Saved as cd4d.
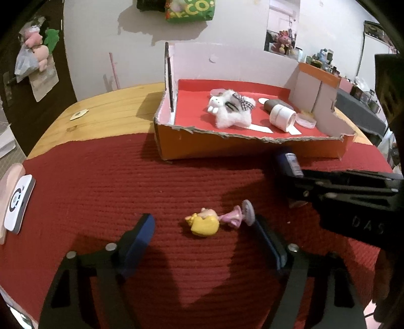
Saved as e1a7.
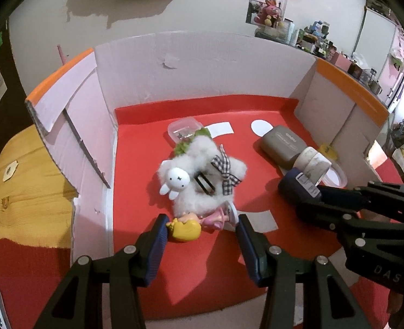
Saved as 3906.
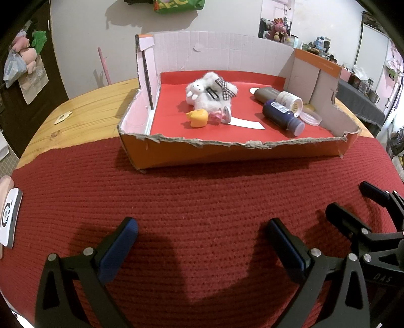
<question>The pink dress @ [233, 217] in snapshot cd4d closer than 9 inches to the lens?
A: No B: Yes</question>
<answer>B: Yes</answer>
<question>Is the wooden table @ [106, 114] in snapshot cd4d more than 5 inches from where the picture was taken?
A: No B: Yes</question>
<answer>B: Yes</answer>
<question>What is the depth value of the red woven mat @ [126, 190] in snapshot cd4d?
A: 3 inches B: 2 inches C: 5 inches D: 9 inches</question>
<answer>C: 5 inches</answer>
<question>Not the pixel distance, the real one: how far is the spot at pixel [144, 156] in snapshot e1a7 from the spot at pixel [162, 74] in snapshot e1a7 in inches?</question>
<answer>3 inches</answer>
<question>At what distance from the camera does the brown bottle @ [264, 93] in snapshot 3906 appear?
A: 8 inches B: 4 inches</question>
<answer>A: 8 inches</answer>
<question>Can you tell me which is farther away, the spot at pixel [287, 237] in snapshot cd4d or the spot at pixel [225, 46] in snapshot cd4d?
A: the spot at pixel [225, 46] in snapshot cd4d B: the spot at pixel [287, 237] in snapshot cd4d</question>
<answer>A: the spot at pixel [225, 46] in snapshot cd4d</answer>
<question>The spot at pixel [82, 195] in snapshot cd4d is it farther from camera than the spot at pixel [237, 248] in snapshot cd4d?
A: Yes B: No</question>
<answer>A: Yes</answer>
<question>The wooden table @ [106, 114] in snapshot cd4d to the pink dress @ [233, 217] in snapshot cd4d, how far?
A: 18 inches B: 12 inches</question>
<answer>B: 12 inches</answer>
